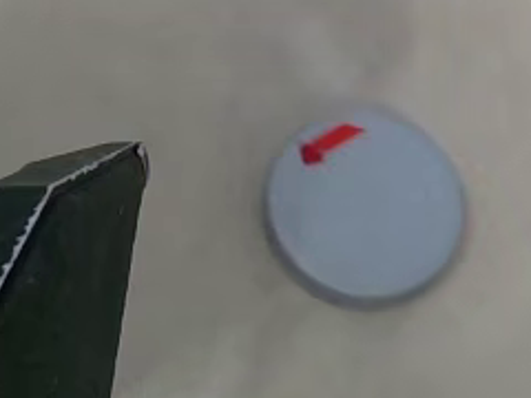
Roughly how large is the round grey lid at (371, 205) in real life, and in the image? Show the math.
Real size ~ 4.8 cm
Opposite edges: (275, 240), (457, 176)
Size in pixels = sqrt((457 - 275)**2 + (240 - 176)**2) = 193 px
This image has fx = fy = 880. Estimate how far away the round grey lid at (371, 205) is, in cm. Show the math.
Distance from the camera = focal length * real size / size in pixels = 880 * 4.8 / 193 = 21.9 cm
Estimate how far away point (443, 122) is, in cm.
22.7
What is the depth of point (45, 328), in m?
0.070
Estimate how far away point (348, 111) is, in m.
0.222
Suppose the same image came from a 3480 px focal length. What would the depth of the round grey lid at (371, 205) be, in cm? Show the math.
Distance from the camera = focal length * real size / size in pixels = 3480 * 4.8 / 193 = 86.5 cm
